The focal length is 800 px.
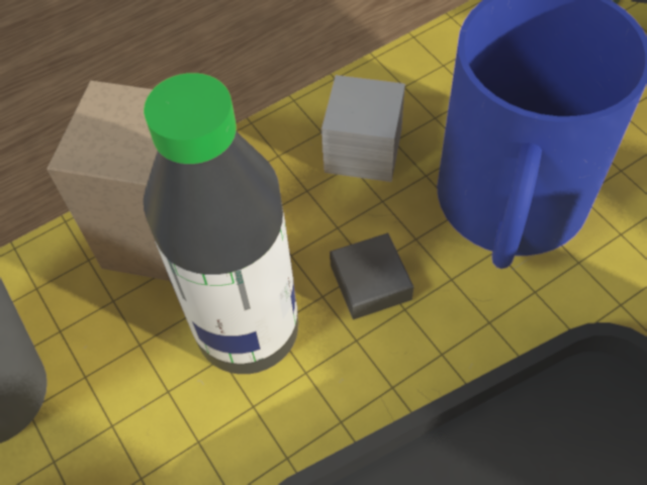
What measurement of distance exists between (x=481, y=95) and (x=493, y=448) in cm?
16.5

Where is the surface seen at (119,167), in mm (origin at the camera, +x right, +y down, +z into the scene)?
(-92, -34, 362)

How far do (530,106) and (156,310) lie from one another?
0.782 feet

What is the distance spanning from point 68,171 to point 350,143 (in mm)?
155

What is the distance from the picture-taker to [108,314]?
427 mm

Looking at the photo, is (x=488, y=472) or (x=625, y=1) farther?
(x=625, y=1)

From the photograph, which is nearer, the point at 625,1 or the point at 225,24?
the point at 625,1

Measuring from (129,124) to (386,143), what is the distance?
14.0 centimetres

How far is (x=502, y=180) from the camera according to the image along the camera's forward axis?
1.265 ft

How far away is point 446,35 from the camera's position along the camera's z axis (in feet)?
1.727

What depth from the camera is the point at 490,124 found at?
36.1 centimetres

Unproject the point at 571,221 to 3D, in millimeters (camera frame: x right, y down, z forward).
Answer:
(130, -11, 419)

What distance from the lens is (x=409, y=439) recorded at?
1.240 feet

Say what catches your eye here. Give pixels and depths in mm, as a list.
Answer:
- mug [544, 79]: 436 mm
- bottle [219, 226]: 298 mm
- block [363, 127]: 437 mm

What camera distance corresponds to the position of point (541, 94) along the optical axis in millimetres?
446

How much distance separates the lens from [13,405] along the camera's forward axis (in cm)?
37.1

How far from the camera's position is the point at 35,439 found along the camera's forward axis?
393mm
